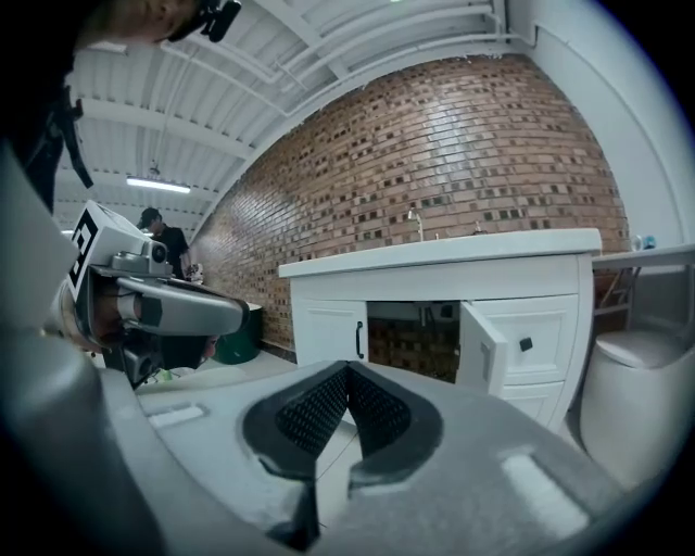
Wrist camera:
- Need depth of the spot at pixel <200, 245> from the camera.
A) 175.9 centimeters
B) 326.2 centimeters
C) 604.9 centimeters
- B)
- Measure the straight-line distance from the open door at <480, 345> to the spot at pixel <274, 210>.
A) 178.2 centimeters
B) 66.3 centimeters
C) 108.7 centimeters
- A)
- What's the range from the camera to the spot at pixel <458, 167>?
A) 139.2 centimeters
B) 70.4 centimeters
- B)
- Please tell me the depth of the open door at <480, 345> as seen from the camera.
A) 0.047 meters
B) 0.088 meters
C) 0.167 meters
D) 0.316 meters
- C)
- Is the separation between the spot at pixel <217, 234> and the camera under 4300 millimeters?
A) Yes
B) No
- A)
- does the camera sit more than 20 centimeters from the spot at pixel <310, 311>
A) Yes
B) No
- A)
